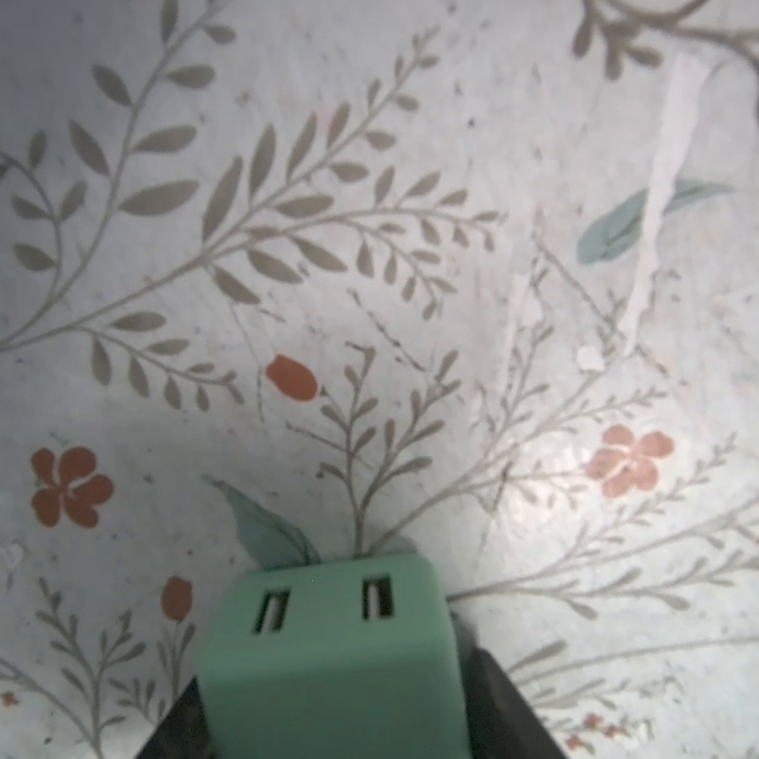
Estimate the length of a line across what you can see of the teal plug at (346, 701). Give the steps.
Actual size ~ 3.8 cm
Edge pixels: (206, 719), (462, 687)
Apparent size = sqrt((462 - 206)**2 + (719 - 687)**2) = 258 px
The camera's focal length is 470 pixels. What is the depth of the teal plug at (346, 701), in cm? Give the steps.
Distance from the camera = focal length * actual size / apparent size = 470 * 3.8 / 258 = 6.9 cm
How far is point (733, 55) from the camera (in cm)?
6.9
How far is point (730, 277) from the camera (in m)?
0.077
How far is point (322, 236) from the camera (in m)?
0.077
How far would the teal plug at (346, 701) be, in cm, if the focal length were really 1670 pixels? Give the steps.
Distance from the camera = focal length * actual size / apparent size = 1670 * 3.8 / 258 = 24.6 cm
